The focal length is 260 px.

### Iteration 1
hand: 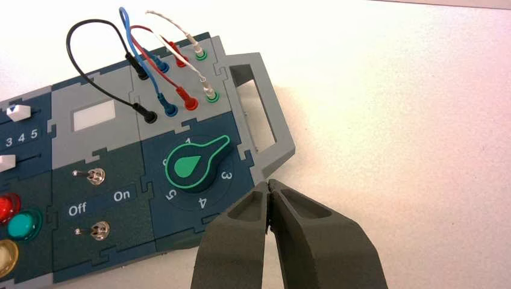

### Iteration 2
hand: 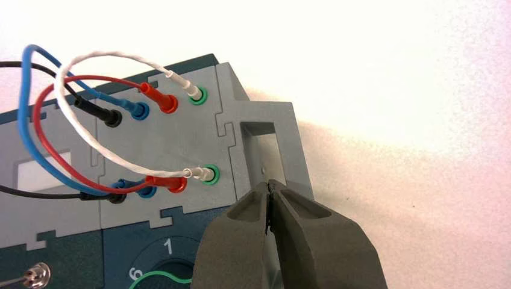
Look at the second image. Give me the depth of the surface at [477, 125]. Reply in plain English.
Seen from the camera, the surface at [477, 125] lies at a depth of 22.5 centimetres.
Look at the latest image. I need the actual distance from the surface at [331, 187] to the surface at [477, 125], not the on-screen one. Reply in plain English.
Going straight from the surface at [331, 187] to the surface at [477, 125] covers 13.9 centimetres.
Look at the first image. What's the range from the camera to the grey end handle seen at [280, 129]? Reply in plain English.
The camera depth at the grey end handle seen at [280, 129] is 24.6 centimetres.
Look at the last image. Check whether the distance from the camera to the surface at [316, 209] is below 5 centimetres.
No.
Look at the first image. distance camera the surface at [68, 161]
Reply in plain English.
From where the picture was taken, the surface at [68, 161] is about 26.5 centimetres away.
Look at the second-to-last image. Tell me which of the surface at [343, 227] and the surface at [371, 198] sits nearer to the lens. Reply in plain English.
The nearer to the camera, of the surface at [343, 227] and the surface at [371, 198], is the surface at [343, 227].
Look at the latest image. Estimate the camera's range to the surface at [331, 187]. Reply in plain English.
The distance from the camera to the surface at [331, 187] is 23.8 centimetres.
